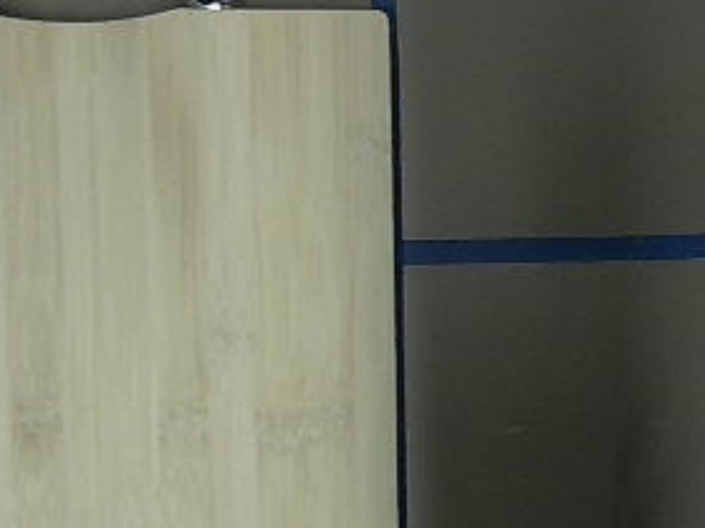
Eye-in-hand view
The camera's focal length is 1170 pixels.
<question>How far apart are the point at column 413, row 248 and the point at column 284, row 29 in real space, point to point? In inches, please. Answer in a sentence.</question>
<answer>The distance is about 3.9 inches.</answer>
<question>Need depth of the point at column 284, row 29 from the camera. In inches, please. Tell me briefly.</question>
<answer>Around 17.7 inches.</answer>
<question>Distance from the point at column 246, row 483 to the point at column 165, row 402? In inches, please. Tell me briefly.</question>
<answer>Roughly 1.8 inches.</answer>
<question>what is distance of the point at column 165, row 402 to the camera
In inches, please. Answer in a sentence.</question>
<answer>Its depth is about 18.2 inches.</answer>
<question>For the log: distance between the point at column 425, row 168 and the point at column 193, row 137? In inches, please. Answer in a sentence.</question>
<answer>That's roughly 3.6 inches.</answer>
